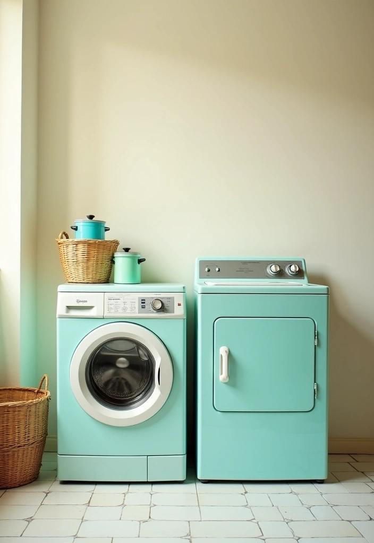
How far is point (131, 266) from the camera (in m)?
2.379
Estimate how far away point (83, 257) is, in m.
2.373
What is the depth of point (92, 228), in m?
2.436
